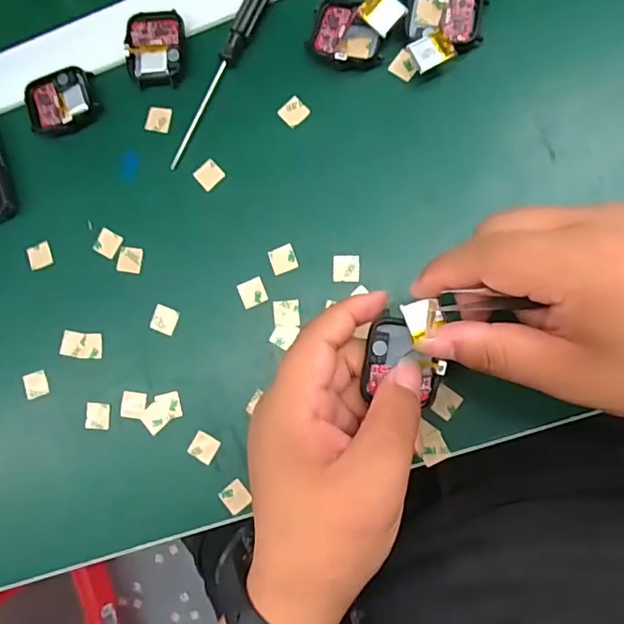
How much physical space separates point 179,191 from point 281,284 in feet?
0.292

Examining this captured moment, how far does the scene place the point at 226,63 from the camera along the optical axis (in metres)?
0.320

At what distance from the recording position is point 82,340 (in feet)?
1.050

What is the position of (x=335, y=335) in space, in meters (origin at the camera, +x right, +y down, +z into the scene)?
(0.011, 0.011, 0.239)

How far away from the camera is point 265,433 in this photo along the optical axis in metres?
0.231

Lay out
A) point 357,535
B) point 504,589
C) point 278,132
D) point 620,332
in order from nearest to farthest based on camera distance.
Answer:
point 620,332, point 357,535, point 504,589, point 278,132

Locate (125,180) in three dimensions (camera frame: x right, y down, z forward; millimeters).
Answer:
(-119, -84, 326)

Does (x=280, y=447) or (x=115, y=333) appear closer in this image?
(x=280, y=447)

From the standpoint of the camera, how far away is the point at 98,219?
1.075 ft

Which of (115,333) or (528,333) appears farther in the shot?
(115,333)

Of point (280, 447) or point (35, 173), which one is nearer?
point (280, 447)

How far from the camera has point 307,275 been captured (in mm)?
304

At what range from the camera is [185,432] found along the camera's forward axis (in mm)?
305

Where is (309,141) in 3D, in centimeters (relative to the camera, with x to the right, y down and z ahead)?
(-0.2, -10.5, 31.3)

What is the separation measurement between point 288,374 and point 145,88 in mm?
220

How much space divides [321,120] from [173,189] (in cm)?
10.1

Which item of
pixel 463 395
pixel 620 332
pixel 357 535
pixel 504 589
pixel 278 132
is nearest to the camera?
pixel 620 332

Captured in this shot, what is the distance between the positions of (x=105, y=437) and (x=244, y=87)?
234mm

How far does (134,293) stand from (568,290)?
0.794ft

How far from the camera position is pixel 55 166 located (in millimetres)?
333

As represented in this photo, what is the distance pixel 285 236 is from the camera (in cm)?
30.8

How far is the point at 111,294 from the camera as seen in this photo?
1.044ft

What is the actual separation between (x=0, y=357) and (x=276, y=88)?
0.805ft
